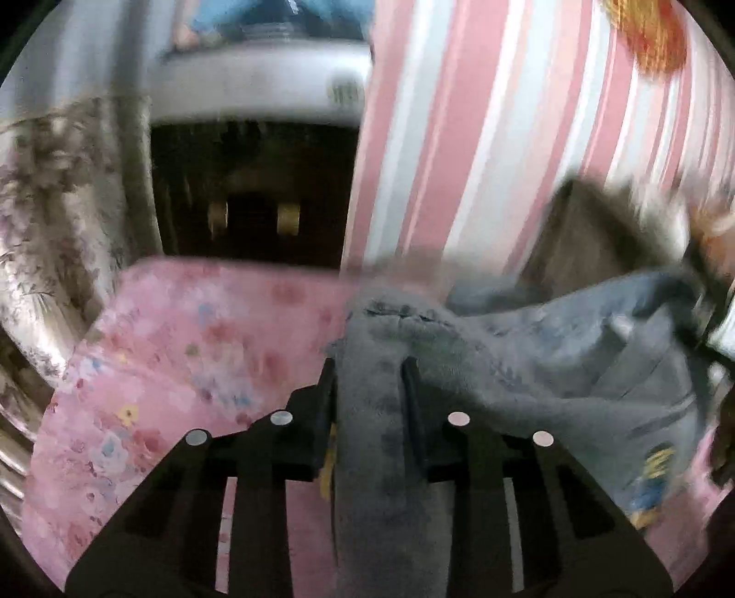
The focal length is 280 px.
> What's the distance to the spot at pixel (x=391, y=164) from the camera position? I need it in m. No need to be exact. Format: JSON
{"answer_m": 0.68}
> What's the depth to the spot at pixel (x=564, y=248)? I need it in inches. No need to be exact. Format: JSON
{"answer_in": 28}
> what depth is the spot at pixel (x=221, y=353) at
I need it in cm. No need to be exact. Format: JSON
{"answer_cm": 22}
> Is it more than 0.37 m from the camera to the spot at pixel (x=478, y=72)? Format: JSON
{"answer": true}
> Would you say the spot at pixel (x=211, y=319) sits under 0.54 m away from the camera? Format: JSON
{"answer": true}
